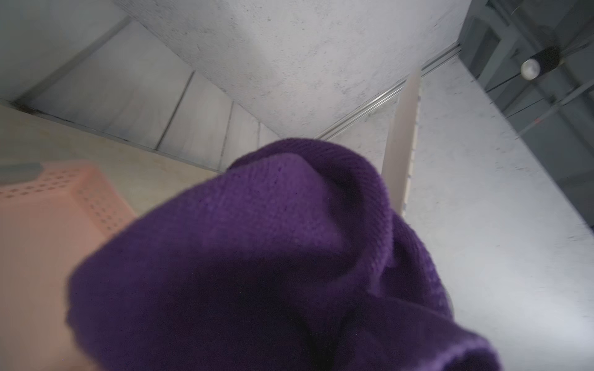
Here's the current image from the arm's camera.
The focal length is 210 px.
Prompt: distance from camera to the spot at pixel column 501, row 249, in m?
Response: Approximately 0.635 m

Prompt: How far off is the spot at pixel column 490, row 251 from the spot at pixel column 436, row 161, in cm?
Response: Approximately 30.7 cm

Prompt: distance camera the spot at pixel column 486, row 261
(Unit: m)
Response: Approximately 0.647 m

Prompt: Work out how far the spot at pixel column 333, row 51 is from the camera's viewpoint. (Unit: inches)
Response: Approximately 21.5 in

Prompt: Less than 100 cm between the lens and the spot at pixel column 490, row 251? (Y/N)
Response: Y

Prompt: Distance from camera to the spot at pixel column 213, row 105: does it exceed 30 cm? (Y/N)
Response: Y

